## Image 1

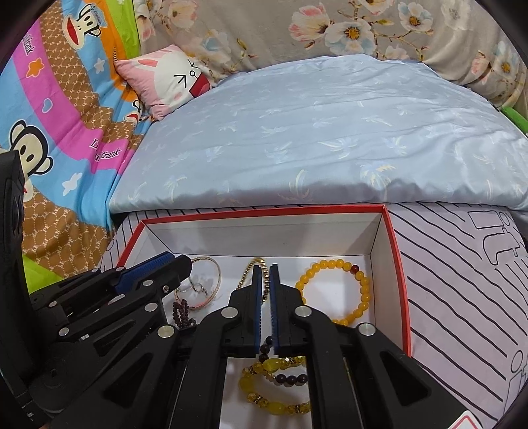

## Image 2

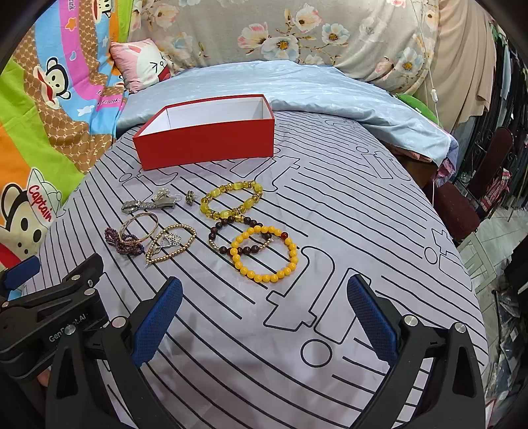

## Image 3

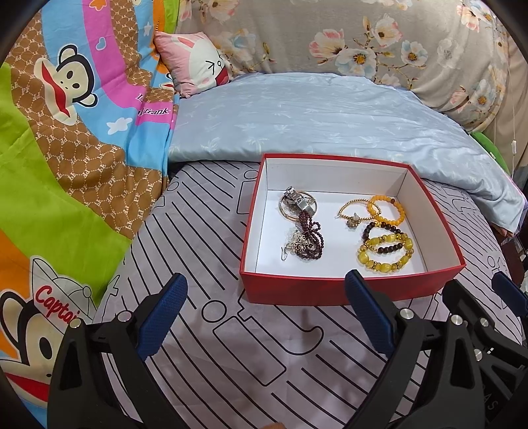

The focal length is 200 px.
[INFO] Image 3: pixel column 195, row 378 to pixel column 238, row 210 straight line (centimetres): 21.9
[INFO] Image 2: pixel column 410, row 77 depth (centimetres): 75.4
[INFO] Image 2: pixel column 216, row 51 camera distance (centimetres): 86.5
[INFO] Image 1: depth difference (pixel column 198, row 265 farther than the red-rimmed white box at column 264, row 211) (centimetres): 5.6
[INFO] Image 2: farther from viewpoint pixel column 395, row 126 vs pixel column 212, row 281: pixel column 395, row 126
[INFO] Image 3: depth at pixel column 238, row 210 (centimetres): 28.4
